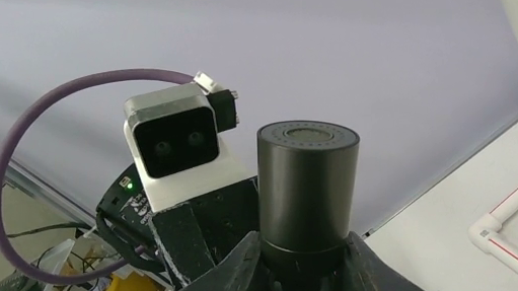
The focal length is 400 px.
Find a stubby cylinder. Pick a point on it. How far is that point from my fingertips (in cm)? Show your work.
Where the fingertips would meet: at (303, 239), depth ≈ 14.9 cm
Stubby cylinder: at (307, 157), depth ≈ 10.0 cm
Ahead = object depth - fingertip depth = 10.0 - 14.9 = -4.9 cm
Right of the fingertips ≈ 0.1 cm
Down from the fingertips ≈ -2.6 cm
Total distance = √(ahead² + right² + down²) = √((-4.9)² + 0.1² + (-2.6)²) = 5.5 cm
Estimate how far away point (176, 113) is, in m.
0.197
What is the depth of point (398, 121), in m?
0.749
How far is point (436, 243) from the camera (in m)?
0.667
